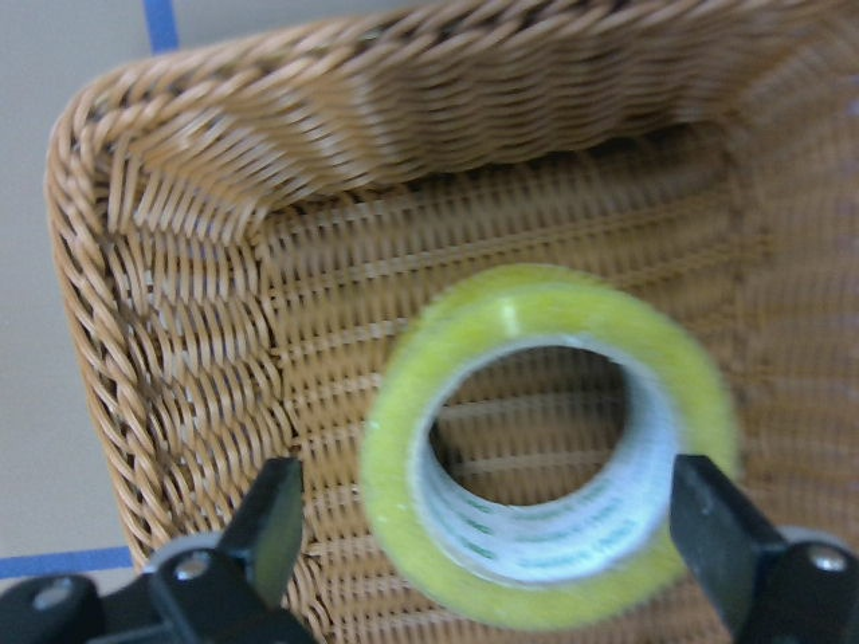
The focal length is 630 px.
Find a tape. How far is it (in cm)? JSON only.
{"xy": [565, 562], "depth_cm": 19.5}
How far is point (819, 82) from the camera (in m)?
0.181
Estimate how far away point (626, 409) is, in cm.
22.6
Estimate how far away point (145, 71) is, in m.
0.152
